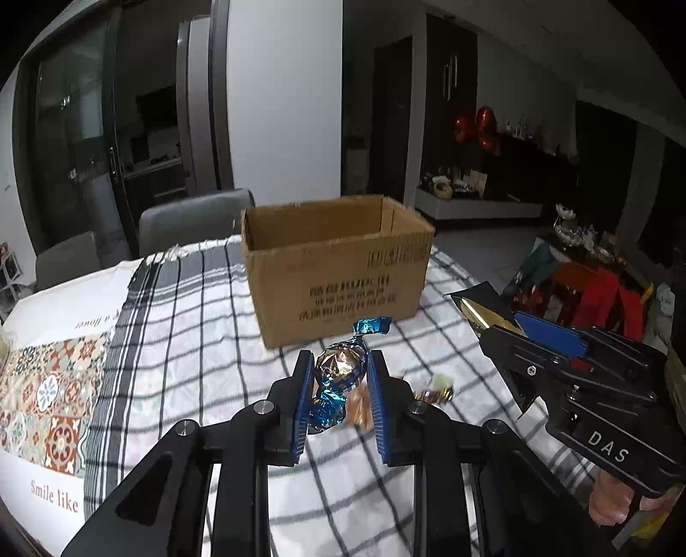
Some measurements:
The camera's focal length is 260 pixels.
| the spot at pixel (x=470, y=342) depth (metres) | 0.360 |
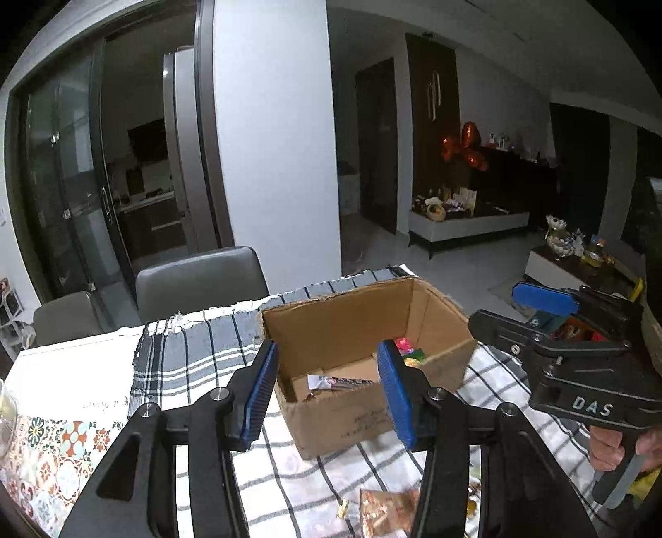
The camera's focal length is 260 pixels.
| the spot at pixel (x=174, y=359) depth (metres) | 0.437 |
